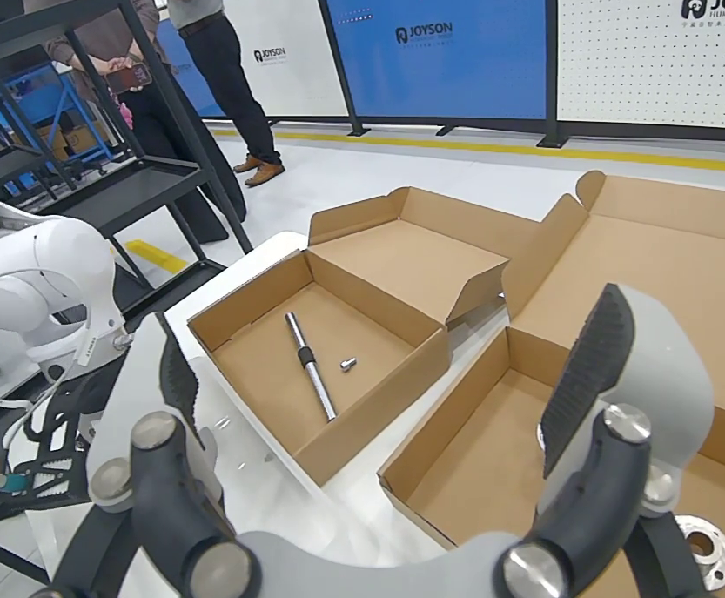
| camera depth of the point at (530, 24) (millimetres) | 1750 |
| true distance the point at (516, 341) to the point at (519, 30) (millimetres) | 1956 |
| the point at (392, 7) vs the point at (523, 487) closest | point at (523, 487) |
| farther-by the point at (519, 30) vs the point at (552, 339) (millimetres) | 1387 |
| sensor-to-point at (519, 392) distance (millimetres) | 447 |
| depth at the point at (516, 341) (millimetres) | 438 |
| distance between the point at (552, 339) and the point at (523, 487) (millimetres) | 137 |
